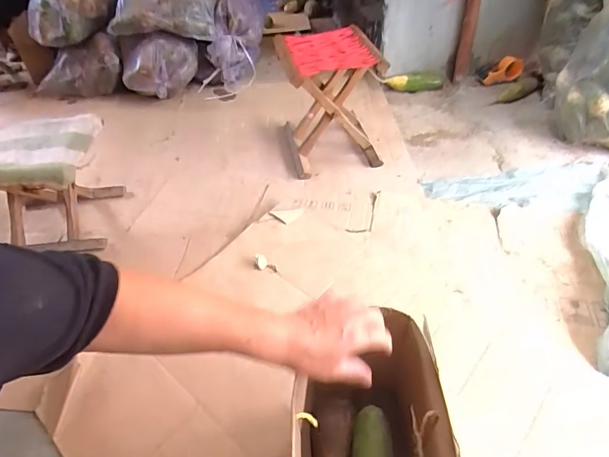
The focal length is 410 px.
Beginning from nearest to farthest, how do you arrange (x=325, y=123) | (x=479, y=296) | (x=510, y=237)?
(x=479, y=296)
(x=510, y=237)
(x=325, y=123)

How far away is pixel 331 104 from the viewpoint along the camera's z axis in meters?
1.181

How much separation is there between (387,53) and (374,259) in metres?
1.047

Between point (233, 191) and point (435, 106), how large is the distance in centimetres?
87.1

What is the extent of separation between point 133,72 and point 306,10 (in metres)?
1.378

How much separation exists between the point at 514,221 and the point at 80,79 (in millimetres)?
1812

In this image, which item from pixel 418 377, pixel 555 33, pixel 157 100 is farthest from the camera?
pixel 157 100

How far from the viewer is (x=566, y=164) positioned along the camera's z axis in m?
1.211

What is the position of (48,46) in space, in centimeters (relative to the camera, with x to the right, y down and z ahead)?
(-109.9, -78.1, 176.1)

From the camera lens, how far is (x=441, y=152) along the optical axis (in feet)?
4.281

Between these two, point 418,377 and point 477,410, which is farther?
point 477,410

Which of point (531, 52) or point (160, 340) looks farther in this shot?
point (531, 52)

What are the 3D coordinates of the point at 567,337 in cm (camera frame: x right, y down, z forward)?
(50.5, 21.0, 78.8)

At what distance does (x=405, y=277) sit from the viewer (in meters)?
0.921

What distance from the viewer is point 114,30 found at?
1.635 metres

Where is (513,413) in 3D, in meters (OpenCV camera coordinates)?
(0.358, 0.317, 0.701)

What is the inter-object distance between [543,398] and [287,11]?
2598 millimetres

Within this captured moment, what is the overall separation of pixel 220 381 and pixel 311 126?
0.854 metres

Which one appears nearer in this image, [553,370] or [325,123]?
[553,370]

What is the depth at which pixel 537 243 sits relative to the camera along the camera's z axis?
98.3 centimetres

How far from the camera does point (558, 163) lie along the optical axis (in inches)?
47.91

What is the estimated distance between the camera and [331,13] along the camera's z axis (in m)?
2.498

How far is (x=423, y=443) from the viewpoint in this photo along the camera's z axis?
486 mm
